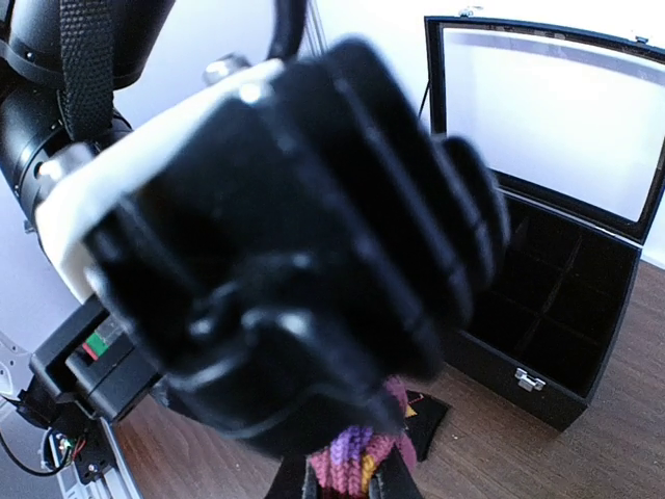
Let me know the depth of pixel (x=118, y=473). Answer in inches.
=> 13.1
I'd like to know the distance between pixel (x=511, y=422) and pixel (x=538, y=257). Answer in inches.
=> 8.4
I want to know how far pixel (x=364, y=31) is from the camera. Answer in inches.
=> 23.3
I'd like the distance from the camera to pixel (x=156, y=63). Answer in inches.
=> 19.1
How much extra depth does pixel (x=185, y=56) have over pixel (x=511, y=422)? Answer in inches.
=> 8.1
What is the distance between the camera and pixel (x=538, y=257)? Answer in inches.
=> 16.1
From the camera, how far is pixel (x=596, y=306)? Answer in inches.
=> 13.1
